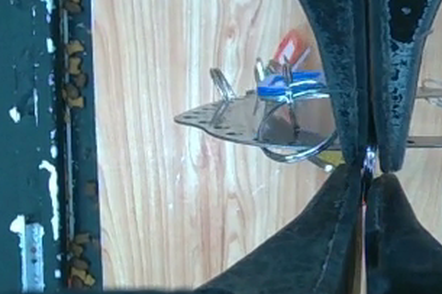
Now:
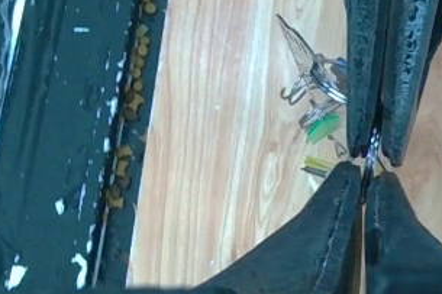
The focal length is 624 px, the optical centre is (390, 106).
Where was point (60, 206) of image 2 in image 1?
[14, 114]
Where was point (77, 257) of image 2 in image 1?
[44, 163]
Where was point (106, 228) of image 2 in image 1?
[71, 128]
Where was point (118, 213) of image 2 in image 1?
[79, 113]
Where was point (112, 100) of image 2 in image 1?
out of view
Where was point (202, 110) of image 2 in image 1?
out of view
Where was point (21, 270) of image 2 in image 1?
out of view
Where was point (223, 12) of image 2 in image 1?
out of view
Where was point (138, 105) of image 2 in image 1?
out of view
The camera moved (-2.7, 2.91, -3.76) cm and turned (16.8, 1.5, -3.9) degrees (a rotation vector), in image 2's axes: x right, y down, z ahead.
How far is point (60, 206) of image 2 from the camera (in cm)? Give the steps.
In image 1: (14, 114)
Lens distortion: small
Corrected for the turn = (14, 114) rotated by (-16.8, -1.5, 3.9) degrees = (-32, 276)
Shift in x = -32 - 60 = -92 px
Pixels from centre = -32 - 390 = -422 px
Depth = (focal length · move right - pixels from centre · move ahead) / shift = (624 · (-2.7) - (-422) · (-3.76)) / (-92) = (-1684.8 - 1586.72) / (-92) = -3271.52 / (-92) = 35.6 cm
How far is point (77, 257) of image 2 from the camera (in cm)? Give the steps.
In image 1: (44, 163)
Lens distortion: small
Corrected for the turn = (44, 163) rotated by (-16.8, -1.5, 3.9) degrees = (-12, 333)
Shift in x = -12 - 77 = -89 px
Pixels from centre = -12 - 390 = -402 px
Depth = (focal length · move right - pixels from centre · move ahead) / shift = (624 · (-2.7) - (-402) · (-3.76)) / (-89) = (-1684.8 - 1511.52) / (-89) = -3196.32 / (-89) = 35.9 cm
